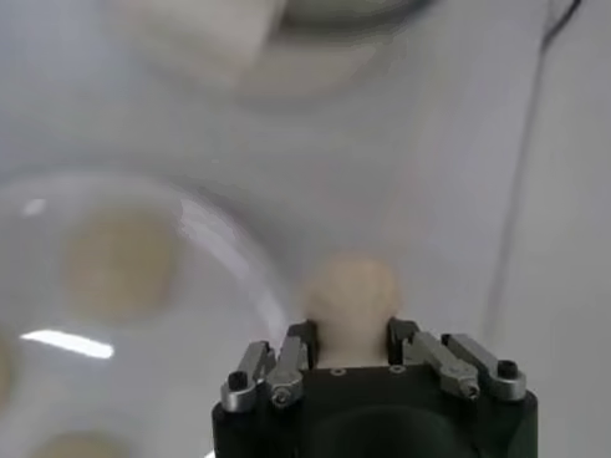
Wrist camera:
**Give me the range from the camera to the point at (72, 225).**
0.338 m

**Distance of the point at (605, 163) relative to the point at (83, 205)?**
0.593 m

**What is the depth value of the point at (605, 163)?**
0.505 m

